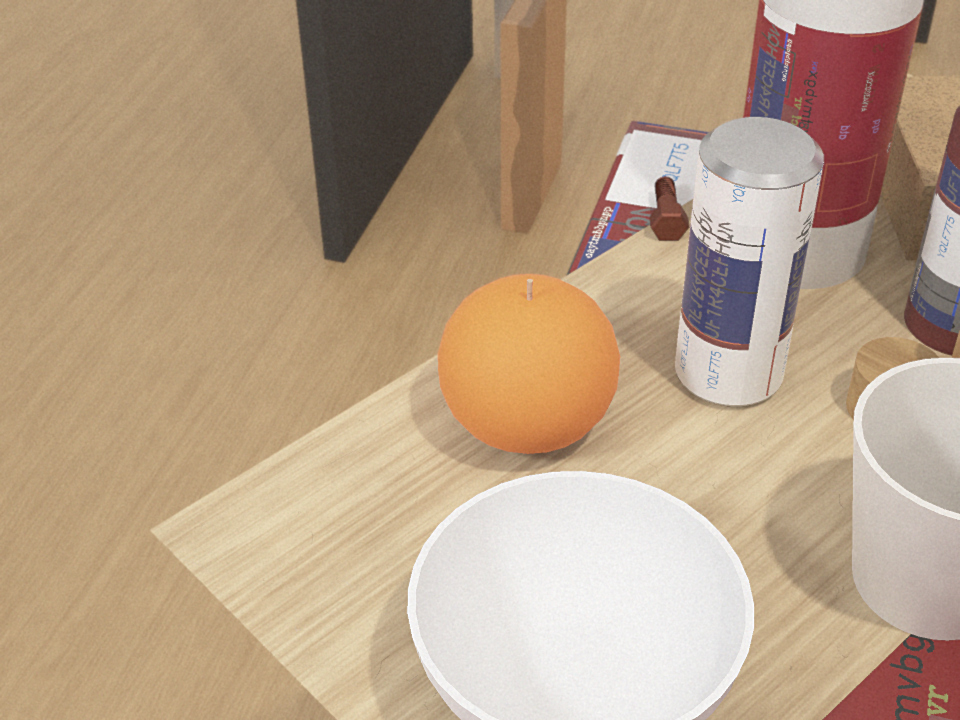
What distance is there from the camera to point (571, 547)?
56.8 centimetres

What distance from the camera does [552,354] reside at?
23.13 inches

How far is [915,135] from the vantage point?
74.4cm

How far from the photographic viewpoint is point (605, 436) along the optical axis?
64.6 centimetres

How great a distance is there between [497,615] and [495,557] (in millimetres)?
23

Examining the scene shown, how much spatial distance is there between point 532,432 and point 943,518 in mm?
180

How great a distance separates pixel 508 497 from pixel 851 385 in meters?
0.195

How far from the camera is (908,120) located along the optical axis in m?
0.755

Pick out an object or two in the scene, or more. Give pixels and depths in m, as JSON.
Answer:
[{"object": "bolt", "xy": [668, 212], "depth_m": 0.747}]

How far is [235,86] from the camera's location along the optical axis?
2593 mm

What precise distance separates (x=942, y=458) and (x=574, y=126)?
1.951 meters

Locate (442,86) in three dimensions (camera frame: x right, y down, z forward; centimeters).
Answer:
(-6.9, -50.0, 250.3)

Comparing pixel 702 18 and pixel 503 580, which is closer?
pixel 503 580

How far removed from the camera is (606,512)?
56.1 cm

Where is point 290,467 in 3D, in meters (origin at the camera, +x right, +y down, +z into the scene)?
(-0.088, 0.050, 0.633)

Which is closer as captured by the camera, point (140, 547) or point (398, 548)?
point (398, 548)

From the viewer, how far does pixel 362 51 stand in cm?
207.2

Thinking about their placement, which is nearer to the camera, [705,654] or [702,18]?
[705,654]
